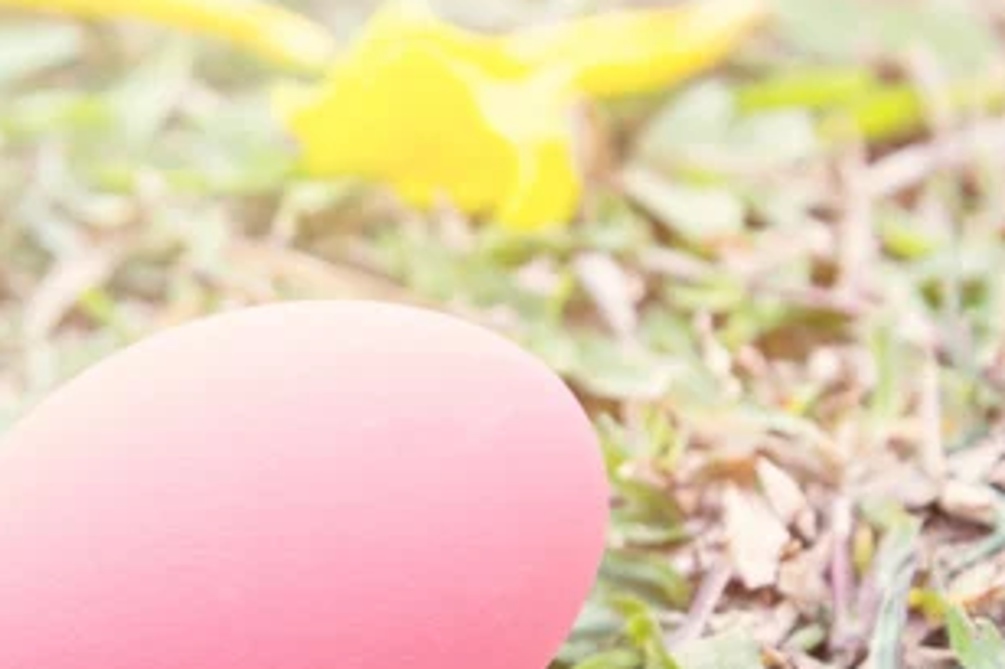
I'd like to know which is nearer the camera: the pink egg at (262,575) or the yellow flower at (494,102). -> The pink egg
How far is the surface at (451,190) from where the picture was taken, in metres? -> 0.314 metres
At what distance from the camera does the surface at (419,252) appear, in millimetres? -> 302 millimetres
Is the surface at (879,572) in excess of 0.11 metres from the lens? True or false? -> True
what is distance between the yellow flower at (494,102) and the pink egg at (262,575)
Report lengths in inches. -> 4.1 inches
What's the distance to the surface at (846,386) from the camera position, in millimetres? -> 280 millimetres
